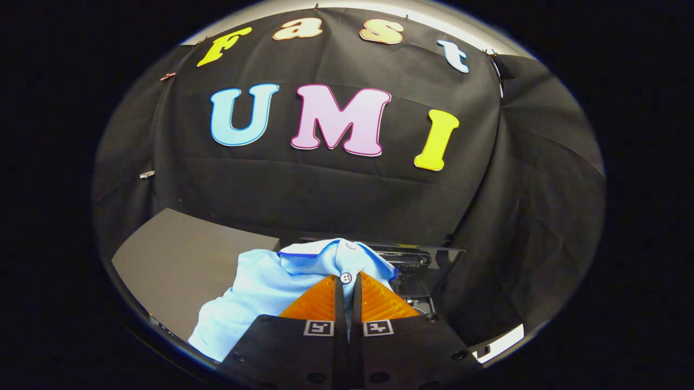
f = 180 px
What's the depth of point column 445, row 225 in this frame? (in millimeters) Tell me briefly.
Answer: I'd estimate 782 millimeters.
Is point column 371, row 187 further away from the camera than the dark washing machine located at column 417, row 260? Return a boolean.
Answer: True
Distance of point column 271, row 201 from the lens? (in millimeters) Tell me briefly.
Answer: It's about 687 millimeters away.
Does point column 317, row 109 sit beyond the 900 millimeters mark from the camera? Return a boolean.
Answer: False
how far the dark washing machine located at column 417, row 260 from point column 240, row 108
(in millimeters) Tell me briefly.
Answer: They're about 800 millimeters apart.
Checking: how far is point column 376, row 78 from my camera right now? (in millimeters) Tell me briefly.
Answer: 481 millimeters.
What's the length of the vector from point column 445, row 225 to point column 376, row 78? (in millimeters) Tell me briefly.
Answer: Looks like 820 millimeters.
